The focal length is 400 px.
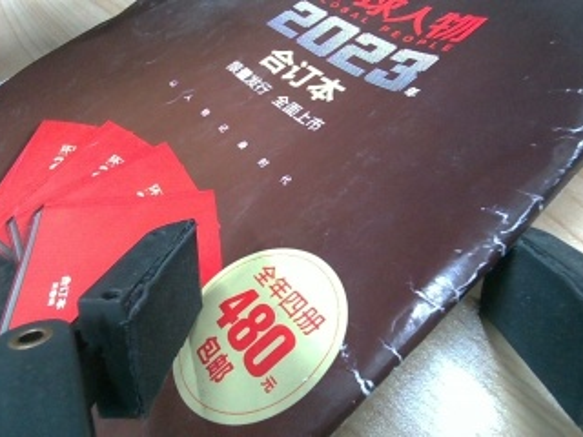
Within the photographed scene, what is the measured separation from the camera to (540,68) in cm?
11.3

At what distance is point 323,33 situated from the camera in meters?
0.166

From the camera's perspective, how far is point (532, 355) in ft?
0.240

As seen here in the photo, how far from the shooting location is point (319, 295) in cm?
9.9

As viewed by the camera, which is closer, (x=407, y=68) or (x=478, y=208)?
(x=478, y=208)

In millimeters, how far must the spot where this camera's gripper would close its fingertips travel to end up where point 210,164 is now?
57

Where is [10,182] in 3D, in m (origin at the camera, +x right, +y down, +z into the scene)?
(-0.109, -0.014, 0.157)

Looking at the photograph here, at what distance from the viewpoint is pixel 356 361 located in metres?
0.095

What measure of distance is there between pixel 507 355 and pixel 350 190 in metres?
0.057

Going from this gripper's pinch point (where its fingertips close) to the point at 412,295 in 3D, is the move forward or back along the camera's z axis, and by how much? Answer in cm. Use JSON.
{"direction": "back", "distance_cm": 2.5}

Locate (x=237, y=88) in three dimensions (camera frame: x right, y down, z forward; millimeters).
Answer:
(-22, -53, 161)

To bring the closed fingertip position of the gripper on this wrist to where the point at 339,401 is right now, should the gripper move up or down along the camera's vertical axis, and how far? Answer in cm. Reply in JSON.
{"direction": "down", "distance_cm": 3.6}

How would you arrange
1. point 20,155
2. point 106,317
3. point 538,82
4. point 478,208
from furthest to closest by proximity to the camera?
1. point 20,155
2. point 538,82
3. point 478,208
4. point 106,317

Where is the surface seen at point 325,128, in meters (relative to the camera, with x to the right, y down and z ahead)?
(0.011, -0.030, 0.131)

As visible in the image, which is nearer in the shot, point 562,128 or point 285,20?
point 562,128

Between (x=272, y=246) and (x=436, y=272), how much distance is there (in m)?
0.040

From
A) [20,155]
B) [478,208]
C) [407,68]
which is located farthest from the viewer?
[20,155]

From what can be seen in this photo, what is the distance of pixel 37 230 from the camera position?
140mm

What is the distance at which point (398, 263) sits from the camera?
0.088 metres

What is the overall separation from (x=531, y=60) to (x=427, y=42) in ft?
0.133

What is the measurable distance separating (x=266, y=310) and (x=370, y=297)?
0.030 m

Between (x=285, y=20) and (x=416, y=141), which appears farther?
(x=285, y=20)

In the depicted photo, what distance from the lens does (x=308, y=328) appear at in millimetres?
102

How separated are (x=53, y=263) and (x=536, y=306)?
0.431ft

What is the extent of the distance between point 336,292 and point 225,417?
0.041m

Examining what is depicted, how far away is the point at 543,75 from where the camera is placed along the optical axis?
109 mm

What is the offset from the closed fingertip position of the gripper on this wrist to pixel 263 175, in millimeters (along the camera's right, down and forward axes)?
(-23, -21, 22)
